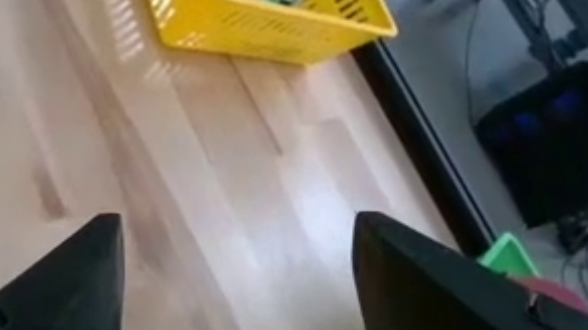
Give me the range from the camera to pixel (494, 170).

115.0 inches

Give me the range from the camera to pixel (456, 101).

113.3 inches

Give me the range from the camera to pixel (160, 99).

12.5 inches

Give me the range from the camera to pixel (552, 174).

111.5 inches

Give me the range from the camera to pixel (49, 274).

3.1 inches

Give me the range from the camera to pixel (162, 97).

12.5 inches

